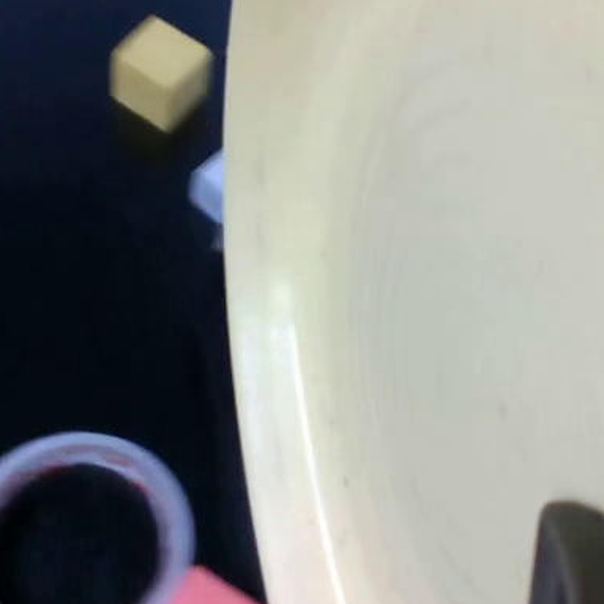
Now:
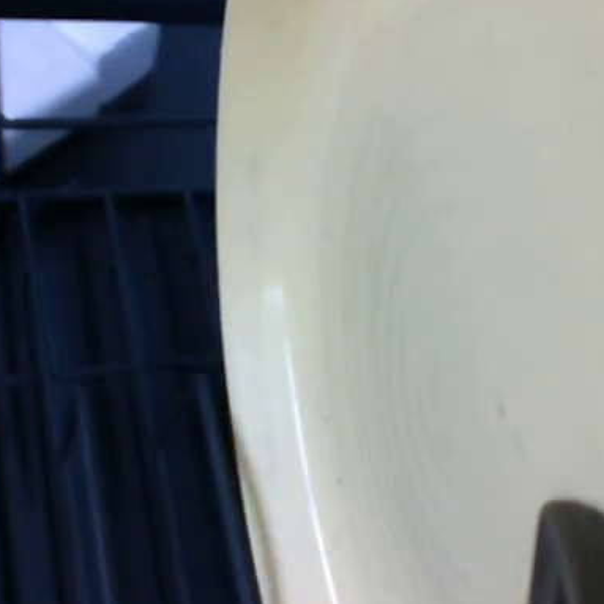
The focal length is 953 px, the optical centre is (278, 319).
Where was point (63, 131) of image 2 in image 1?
hidden
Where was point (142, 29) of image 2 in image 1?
hidden
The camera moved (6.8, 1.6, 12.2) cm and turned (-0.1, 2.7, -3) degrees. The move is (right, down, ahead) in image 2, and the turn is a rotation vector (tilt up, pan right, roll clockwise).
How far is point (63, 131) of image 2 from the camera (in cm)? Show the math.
Match in image 1: hidden, so can't triangulate
Depth by eye: about 36.8 cm
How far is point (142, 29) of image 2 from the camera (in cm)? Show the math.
Match in image 1: hidden, so can't triangulate
Depth by eye: about 38.3 cm
